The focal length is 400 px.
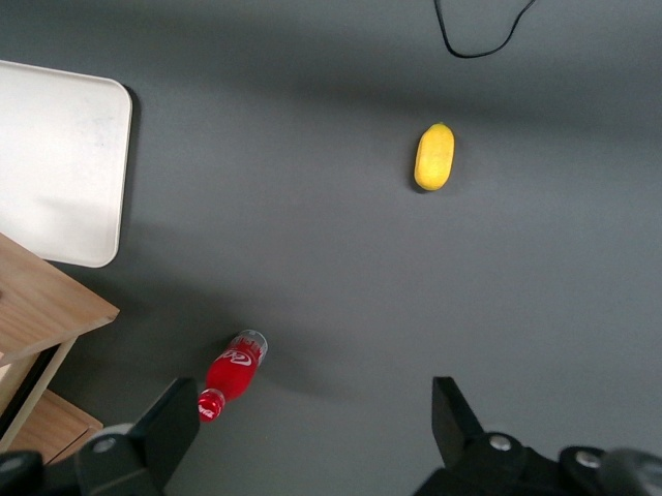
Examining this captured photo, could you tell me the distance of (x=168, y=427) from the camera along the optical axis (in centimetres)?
11.9

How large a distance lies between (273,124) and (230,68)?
9.7cm

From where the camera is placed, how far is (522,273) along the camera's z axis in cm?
58.0

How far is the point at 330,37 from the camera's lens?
1.787 ft

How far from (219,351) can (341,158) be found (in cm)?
34.0

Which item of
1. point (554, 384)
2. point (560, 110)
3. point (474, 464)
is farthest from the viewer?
point (554, 384)

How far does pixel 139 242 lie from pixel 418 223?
0.409 meters

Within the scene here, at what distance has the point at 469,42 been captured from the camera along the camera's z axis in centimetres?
54.3

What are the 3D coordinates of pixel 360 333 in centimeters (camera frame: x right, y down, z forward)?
(3.7, 12.7, 59.4)

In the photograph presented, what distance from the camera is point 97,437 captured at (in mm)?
102

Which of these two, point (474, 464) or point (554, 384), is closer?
point (474, 464)

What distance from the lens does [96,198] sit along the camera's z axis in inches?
22.64

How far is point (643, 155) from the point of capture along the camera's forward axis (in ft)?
1.833

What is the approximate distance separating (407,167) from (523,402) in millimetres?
399

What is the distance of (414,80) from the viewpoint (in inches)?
21.65

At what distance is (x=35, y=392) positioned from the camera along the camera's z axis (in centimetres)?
37.3

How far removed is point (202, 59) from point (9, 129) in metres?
0.296

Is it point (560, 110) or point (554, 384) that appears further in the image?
point (554, 384)

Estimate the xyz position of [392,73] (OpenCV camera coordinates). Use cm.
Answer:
(7.8, -24.2, 54.9)

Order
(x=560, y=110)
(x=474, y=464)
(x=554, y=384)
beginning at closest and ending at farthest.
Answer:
(x=474, y=464)
(x=560, y=110)
(x=554, y=384)

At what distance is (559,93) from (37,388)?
2.326 ft

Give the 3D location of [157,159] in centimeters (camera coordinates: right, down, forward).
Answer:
(-25.5, -12.7, 56.8)

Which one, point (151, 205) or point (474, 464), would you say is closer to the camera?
point (474, 464)
